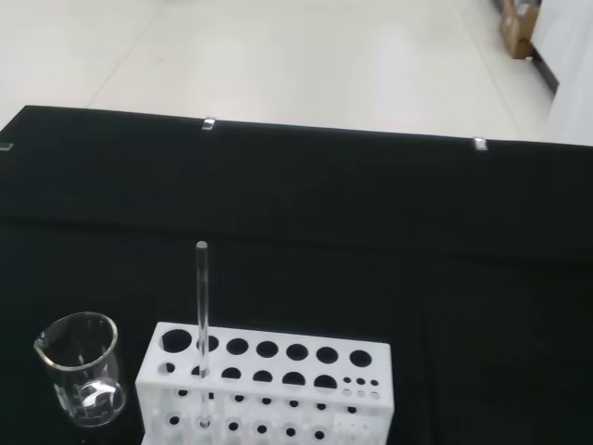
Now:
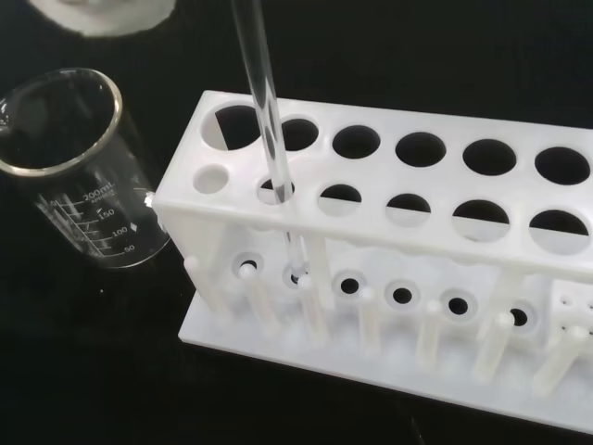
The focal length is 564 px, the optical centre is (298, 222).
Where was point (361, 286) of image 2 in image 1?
[240, 426]
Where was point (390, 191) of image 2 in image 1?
[254, 369]
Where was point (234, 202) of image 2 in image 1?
[180, 379]
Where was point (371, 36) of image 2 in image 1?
[239, 281]
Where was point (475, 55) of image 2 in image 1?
[296, 293]
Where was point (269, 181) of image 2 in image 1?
[197, 367]
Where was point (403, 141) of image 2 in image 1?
[259, 345]
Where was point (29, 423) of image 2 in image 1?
out of view
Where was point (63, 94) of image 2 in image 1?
[77, 325]
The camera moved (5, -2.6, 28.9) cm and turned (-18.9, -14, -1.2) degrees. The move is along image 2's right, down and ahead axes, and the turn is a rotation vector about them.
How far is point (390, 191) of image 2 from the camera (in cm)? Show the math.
Same point in image 1: (254, 369)
Lens distortion: small
Corrected for the turn = (254, 369) rotated by (18.9, 14, 1.2) degrees = (392, 180)
Shift in y = 180 - 191 = -11 px
Pixels from centre = 180 - 222 = -42 px
Depth = (focal length × move down - pixels from centre × move ahead) / shift = (564 × (-2.6) - (-42) × 28.9) / (-11) = (-1466.4 - (-1213.8)) / (-11) = -252.6 / (-11) = 23.0 cm
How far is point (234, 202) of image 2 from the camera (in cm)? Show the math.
Same point in image 1: (180, 379)
Lens distortion: small
Corrected for the turn = (180, 379) rotated by (18.9, 14, 1.2) degrees = (321, 186)
Shift in x = 321 - 234 = 87 px
Pixels from centre = 321 - 298 = 23 px
Depth = (focal length × move right - pixels from centre × move ahead) / shift = (564 × 5 - 23 × 28.9) / 87 = (2820 - 664.7) / 87 = 2155.3 / 87 = 24.8 cm
